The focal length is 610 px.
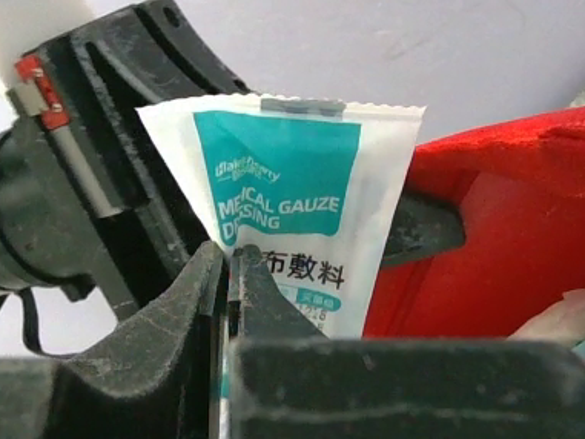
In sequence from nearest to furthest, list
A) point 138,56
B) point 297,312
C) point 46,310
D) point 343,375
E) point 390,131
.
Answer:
1. point 343,375
2. point 297,312
3. point 390,131
4. point 138,56
5. point 46,310

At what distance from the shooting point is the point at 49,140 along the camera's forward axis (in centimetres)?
15.9

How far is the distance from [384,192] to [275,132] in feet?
0.092

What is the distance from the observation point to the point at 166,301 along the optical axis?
0.332ft

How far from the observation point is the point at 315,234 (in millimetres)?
141

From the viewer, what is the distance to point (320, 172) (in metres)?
0.132

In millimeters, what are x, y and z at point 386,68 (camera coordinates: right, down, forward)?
(83, -136, 540)

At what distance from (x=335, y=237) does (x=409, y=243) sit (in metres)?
0.047

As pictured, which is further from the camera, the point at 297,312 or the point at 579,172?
the point at 579,172

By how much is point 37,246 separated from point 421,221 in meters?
0.122

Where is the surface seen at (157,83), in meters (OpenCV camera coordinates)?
(-0.037, -0.037, 0.161)

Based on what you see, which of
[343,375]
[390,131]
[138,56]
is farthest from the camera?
[138,56]

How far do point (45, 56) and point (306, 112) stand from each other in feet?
0.235

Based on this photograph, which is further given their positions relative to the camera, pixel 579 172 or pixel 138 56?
pixel 138 56

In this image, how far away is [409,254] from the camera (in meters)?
0.183

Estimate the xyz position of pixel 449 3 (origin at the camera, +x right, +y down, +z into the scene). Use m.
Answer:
(0.133, -0.184, 0.512)

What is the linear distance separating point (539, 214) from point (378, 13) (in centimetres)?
38.7

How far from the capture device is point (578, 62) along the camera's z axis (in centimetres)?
55.2

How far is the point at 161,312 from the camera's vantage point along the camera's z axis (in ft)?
0.314

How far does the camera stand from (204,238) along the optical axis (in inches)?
7.19

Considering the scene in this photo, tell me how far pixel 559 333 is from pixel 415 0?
0.405 meters

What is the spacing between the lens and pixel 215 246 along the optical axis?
138 millimetres

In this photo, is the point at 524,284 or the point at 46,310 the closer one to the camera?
the point at 524,284
